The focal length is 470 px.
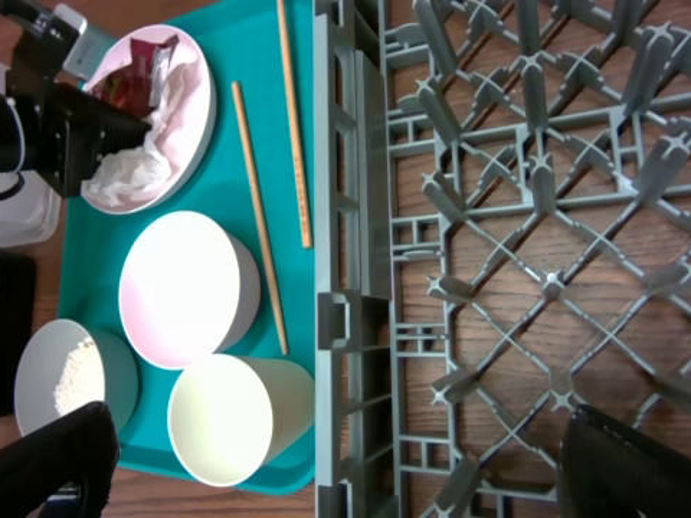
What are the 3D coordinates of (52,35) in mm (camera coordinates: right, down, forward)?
(-210, -160, 327)

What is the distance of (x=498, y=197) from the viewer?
0.303 metres

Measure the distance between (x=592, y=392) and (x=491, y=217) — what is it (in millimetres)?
118

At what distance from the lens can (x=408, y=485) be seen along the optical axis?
30.1 centimetres

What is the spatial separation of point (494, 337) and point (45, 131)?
1.150ft

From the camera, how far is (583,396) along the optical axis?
268 millimetres

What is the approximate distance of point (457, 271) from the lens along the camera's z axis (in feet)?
1.010

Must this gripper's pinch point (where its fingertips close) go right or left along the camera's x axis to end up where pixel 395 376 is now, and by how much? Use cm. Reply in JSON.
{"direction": "right", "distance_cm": 3.4}

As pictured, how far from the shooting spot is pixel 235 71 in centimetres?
41.9

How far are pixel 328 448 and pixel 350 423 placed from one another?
3.4 cm

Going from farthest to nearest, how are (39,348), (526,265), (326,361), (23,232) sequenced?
(23,232) → (39,348) → (526,265) → (326,361)

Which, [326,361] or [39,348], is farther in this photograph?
[39,348]

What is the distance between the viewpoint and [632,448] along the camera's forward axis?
75 mm

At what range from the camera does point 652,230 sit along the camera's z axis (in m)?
0.265

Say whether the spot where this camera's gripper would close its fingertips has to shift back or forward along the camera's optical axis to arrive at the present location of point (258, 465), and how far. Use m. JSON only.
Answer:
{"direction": "forward", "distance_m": 0.164}

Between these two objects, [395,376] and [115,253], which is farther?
[115,253]

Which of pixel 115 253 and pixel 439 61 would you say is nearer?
pixel 439 61

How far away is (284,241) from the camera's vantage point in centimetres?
37.2

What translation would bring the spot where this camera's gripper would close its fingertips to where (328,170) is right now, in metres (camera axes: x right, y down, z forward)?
(-0.007, -0.082, 0.154)

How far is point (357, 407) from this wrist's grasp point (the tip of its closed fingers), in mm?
167

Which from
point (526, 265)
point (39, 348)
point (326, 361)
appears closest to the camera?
point (326, 361)

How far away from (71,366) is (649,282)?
0.474 meters

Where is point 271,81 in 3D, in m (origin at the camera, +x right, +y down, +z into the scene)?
(-0.064, -0.153, 0.400)

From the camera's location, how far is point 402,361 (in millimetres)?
311

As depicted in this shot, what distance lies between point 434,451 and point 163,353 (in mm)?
211

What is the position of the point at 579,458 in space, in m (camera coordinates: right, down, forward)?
(0.045, 0.038, 0.089)
